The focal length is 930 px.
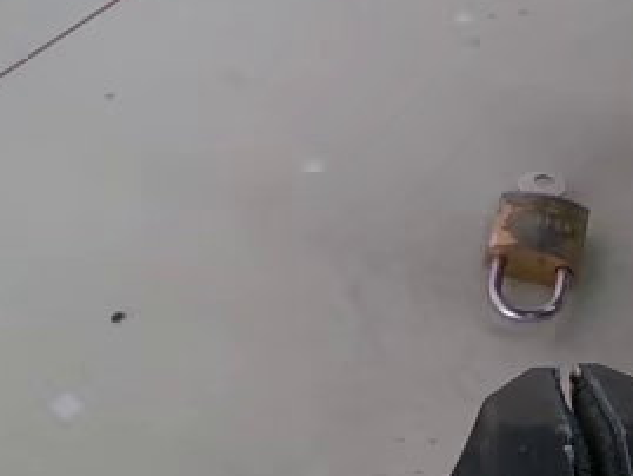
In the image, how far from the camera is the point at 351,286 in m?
0.231

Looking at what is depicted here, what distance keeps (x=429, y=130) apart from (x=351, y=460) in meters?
0.114

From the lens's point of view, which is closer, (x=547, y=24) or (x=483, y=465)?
(x=483, y=465)

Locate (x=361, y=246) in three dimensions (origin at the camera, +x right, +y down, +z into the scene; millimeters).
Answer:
(12, 2, 241)

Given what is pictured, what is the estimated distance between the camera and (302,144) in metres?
0.271

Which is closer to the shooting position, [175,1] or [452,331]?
[452,331]

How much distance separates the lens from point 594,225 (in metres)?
0.243

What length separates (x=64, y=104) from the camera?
28.9cm

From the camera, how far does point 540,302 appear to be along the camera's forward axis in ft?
0.735

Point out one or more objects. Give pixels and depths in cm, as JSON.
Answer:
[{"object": "padlock", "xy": [532, 239], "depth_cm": 22.7}]

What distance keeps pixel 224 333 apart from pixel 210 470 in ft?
0.121

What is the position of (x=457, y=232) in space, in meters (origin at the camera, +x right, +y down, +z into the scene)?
(0.037, -0.001, 0.243)

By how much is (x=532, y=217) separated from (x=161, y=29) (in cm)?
14.6

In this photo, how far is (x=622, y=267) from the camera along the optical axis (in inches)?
9.09

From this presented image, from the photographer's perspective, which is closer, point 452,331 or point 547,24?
point 452,331

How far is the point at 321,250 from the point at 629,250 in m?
0.080

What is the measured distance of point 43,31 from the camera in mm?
317

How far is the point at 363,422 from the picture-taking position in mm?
202
